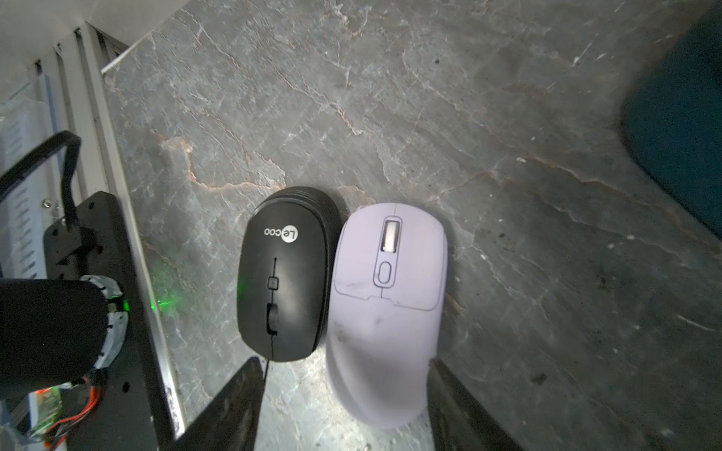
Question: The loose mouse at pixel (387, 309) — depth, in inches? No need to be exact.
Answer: Roughly 5 inches.

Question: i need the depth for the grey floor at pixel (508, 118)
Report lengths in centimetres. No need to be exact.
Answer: Roughly 16 centimetres.

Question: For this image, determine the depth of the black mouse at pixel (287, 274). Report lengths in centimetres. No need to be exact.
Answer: Roughly 14 centimetres.

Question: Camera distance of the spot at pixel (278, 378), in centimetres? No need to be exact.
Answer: Roughly 16 centimetres.

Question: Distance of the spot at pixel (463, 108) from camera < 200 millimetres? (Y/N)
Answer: Y.

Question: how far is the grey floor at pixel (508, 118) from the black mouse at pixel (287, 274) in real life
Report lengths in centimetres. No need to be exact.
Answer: Roughly 16 centimetres.

